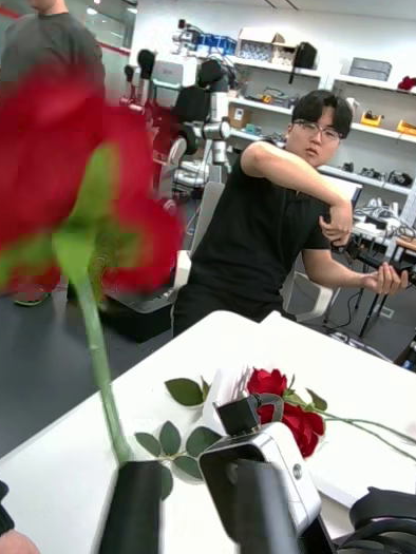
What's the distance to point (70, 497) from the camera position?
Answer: 0.496 m
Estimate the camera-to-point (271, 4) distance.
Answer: 5.243 m
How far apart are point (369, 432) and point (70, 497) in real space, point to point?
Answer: 0.490 m
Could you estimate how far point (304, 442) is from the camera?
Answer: 0.600 m
